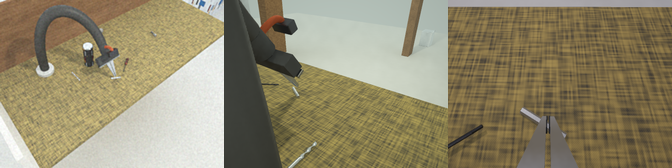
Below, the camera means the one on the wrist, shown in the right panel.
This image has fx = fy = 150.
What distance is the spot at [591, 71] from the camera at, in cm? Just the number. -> 17.8
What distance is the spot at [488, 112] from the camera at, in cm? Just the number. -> 15.3
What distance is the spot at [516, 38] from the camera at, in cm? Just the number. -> 18.9
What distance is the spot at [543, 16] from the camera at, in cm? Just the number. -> 20.5
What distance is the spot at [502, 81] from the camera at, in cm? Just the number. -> 16.6
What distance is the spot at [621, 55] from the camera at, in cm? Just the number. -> 18.9
